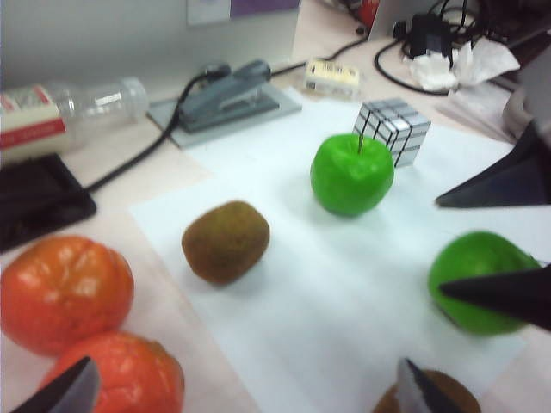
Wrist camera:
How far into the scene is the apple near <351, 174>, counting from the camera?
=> about 34.4 cm
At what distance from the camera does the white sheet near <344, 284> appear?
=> about 33.5 cm
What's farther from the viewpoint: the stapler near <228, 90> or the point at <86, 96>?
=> the stapler near <228, 90>
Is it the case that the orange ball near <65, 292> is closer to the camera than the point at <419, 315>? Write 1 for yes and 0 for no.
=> 1
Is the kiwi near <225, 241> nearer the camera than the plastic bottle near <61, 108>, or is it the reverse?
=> the kiwi
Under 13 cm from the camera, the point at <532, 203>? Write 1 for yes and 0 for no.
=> 0
